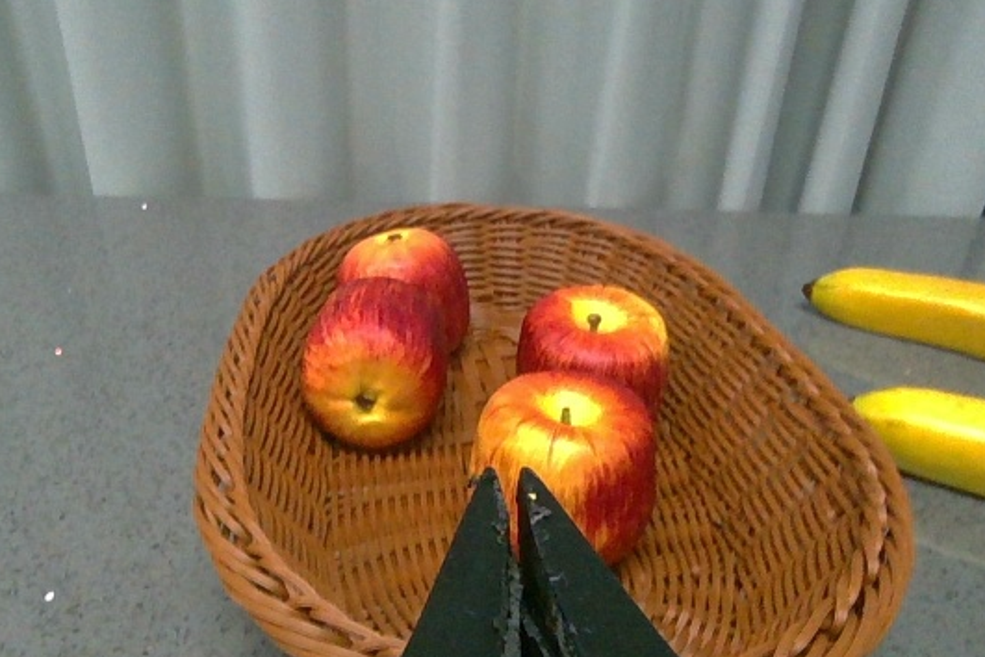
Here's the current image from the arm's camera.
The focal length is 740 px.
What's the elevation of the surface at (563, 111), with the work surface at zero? Its height is 76 millimetres.
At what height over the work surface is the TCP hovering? The tips are 157 millimetres up.
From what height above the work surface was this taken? The camera is at 225 millimetres.
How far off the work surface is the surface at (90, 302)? It's 0 millimetres up.
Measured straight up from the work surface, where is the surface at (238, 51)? Its height is 124 millimetres.
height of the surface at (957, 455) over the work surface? It's 21 millimetres up.
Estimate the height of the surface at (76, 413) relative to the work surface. Its height is 0 millimetres.
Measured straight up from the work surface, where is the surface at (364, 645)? It's 70 millimetres up.
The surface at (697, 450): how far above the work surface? It's 18 millimetres up.
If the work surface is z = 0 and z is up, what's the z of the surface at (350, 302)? Its height is 79 millimetres.
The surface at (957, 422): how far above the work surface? Its height is 33 millimetres.
